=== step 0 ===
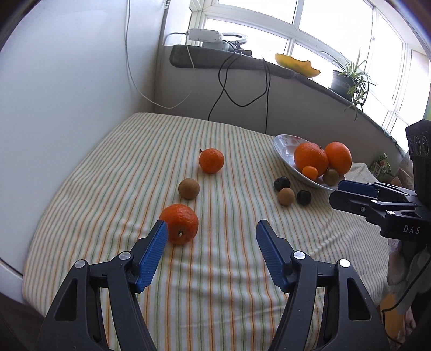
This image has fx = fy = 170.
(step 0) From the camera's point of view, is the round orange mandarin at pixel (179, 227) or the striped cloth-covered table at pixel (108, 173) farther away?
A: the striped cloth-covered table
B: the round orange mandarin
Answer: A: the striped cloth-covered table
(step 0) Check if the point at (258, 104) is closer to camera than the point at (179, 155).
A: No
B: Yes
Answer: A: No
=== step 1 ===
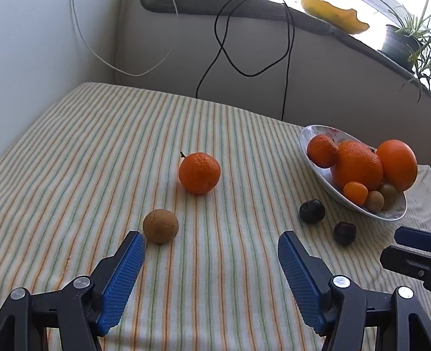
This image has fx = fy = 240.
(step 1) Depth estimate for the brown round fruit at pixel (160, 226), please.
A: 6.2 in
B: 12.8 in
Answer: A: 6.2 in
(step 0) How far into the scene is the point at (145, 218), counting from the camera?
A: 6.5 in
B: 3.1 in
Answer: A: 6.5 in
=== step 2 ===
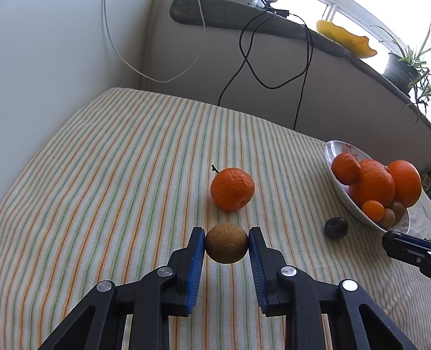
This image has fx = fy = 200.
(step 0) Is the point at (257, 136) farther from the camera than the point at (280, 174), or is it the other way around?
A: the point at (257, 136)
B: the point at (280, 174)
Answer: A: the point at (257, 136)
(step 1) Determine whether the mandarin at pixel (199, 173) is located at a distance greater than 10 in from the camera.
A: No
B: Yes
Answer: A: No
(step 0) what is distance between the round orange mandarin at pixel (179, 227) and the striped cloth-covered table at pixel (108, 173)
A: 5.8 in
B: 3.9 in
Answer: A: 5.8 in
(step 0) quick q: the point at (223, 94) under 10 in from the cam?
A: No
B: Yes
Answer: A: No
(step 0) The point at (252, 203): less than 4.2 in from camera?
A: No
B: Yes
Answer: A: No
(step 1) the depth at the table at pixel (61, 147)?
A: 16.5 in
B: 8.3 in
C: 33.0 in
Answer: B: 8.3 in
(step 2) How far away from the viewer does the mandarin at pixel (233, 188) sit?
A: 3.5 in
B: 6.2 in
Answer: B: 6.2 in
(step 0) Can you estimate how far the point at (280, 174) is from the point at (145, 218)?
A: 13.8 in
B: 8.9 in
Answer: B: 8.9 in
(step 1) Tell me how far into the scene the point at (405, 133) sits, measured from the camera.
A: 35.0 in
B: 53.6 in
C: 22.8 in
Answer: C: 22.8 in
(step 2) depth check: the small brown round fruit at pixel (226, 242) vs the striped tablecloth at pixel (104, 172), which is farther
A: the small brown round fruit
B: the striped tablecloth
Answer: B: the striped tablecloth
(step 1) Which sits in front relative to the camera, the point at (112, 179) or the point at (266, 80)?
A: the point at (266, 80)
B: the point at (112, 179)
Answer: B: the point at (112, 179)
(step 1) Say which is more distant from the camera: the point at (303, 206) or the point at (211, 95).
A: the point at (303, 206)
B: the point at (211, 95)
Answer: B: the point at (211, 95)
